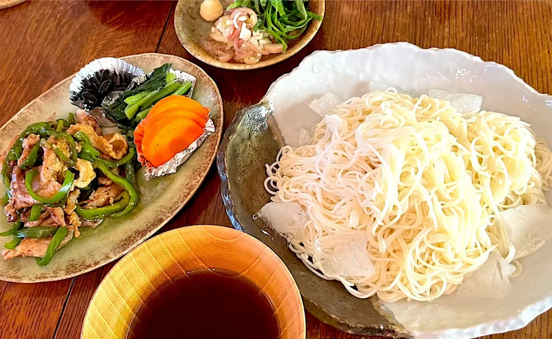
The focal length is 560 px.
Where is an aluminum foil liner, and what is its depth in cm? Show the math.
Location: (100, 66)
Edge pixels: (73, 78), (141, 68)
Apparent span = sqrt((141 - 73)^2 + (78 - 68)^2) = 69 px
Real span: about 5.7 cm
Depth = focal length * real span / apparent span = 560 * 5.7 / 69 = 46.3 cm
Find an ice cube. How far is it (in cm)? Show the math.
Location: (344, 254)
Edge pixels: (314, 247), (373, 263)
Apparent span = sqrt((373 - 314)^2 + (263 - 247)^2) = 61 px
Real span: about 3.8 cm
Depth = focal length * real span / apparent span = 560 * 3.8 / 61 = 34.9 cm
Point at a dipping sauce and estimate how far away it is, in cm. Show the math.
Location: (206, 309)
Edge pixels: (136, 313), (272, 306)
Apparent span = sqrt((272 - 136)^2 + (313 - 306)^2) = 136 px
Real span: about 7.4 cm
Depth = focal length * real span / apparent span = 560 * 7.4 / 136 = 30.5 cm
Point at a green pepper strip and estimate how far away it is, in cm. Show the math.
Location: (122, 185)
Edge pixels: (102, 162), (133, 209)
Apparent span = sqrt((133 - 102)^2 + (209 - 162)^2) = 56 px
Real span: about 4.1 cm
Depth = focal length * real span / apparent span = 560 * 4.1 / 56 = 41.0 cm
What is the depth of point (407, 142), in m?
0.345
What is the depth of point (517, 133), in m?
0.354
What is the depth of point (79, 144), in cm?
41.1
